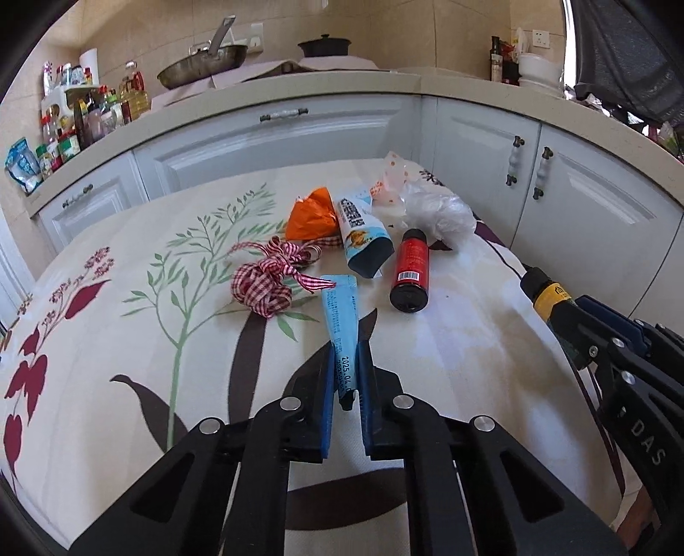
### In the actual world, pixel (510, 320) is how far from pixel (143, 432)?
Around 23.7cm.

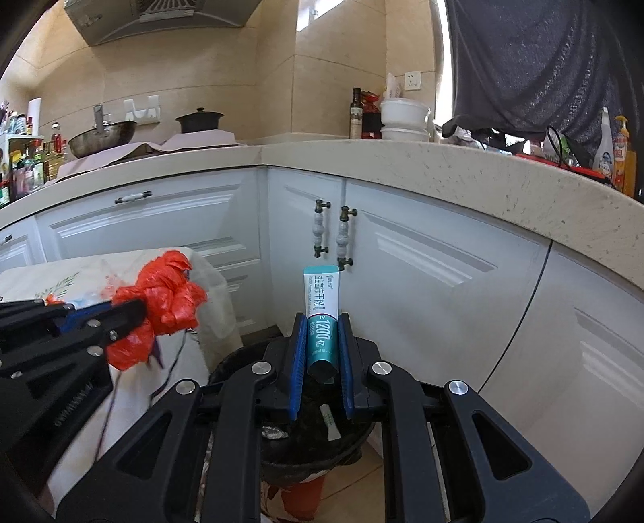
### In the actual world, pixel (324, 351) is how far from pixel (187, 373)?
Around 25.6cm.

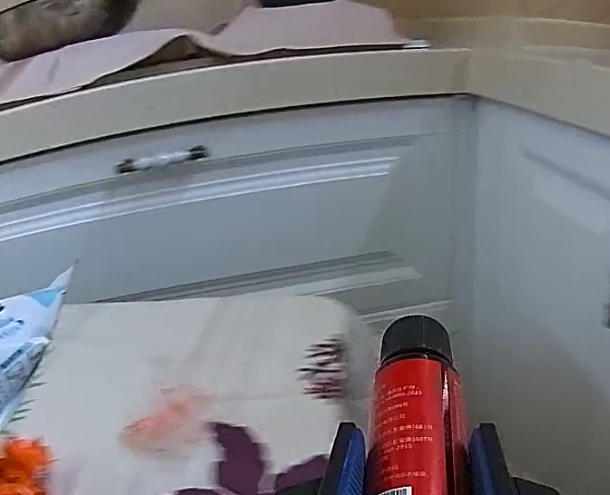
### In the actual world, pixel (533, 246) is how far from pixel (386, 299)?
Around 25.7cm.

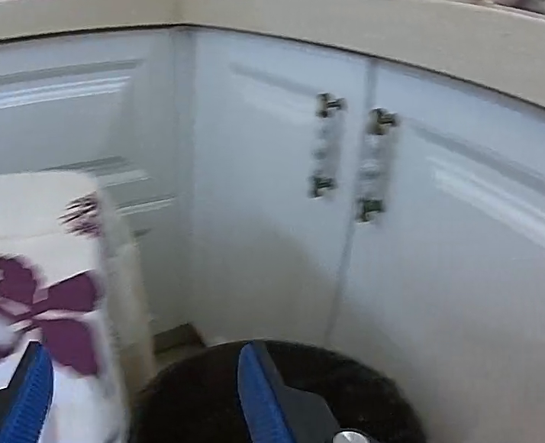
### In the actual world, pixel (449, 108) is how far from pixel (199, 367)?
Around 34.6cm.

